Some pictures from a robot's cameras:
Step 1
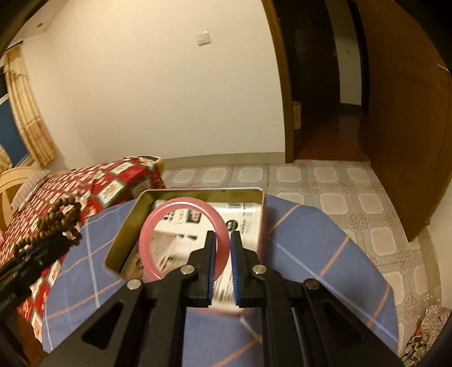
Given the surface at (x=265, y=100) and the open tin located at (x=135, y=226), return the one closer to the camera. open tin located at (x=135, y=226)
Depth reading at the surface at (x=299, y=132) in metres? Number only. 1.658
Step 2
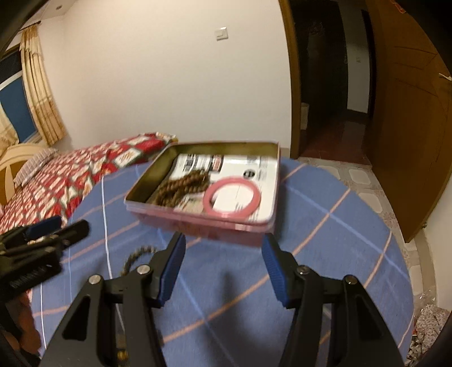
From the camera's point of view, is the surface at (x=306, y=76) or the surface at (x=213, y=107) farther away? surface at (x=306, y=76)
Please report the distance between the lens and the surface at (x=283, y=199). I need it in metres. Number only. 0.218
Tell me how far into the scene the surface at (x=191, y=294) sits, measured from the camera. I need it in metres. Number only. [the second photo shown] 0.151
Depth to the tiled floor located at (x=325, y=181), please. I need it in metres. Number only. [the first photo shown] 1.063
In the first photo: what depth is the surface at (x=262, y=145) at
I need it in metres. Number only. 1.275
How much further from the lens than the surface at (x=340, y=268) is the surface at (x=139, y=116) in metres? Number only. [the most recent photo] 1.334
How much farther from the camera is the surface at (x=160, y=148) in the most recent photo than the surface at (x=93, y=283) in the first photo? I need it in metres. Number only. 0.332
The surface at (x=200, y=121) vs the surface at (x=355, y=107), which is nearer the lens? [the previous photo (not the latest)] surface at (x=200, y=121)
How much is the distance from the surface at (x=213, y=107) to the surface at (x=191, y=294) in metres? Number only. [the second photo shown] 1.332
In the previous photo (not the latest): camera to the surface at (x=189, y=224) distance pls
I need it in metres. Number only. 0.252
